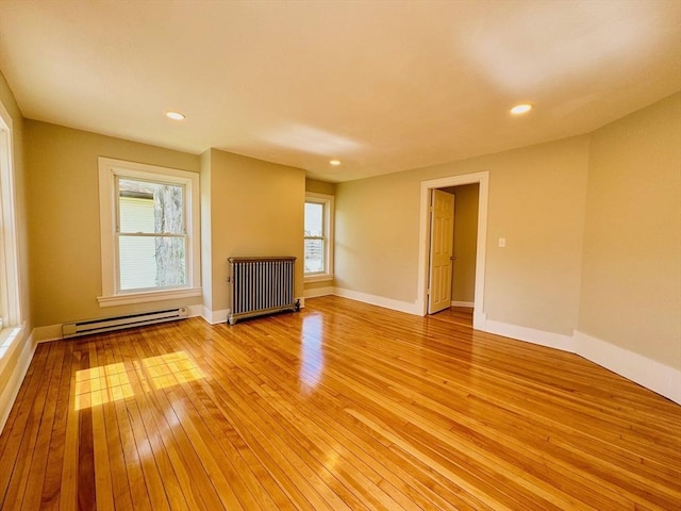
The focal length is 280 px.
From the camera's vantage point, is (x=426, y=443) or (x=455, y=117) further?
(x=455, y=117)

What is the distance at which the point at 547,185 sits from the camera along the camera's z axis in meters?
3.27

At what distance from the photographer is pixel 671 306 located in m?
2.23

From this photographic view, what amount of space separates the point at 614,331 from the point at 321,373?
2.83 m

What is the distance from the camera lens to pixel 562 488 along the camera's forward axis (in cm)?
140

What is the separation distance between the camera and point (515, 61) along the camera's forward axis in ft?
5.88

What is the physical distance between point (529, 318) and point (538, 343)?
0.29 metres

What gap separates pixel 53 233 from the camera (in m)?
3.11

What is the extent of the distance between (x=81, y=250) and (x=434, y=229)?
4772 mm

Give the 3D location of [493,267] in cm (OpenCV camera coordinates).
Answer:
(204, 16, 375)

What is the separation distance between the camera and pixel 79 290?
10.8 feet

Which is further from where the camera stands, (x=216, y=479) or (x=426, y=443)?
(x=426, y=443)

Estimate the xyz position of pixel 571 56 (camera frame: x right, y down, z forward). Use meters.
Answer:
(1.43, -1.23, 1.74)

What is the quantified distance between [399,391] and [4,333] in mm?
3157

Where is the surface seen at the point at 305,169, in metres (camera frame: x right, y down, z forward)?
(-0.59, -1.46, 4.78)

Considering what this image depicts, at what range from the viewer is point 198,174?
4.07m

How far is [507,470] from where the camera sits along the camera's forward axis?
1503 mm

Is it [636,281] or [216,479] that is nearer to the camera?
[216,479]

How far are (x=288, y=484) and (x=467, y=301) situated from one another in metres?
4.73

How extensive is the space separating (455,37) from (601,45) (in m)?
0.86

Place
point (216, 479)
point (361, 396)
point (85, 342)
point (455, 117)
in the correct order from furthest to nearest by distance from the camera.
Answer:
point (85, 342) > point (455, 117) > point (361, 396) > point (216, 479)

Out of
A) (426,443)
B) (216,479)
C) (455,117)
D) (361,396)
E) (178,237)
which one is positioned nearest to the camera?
(216,479)

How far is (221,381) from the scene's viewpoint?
7.81ft
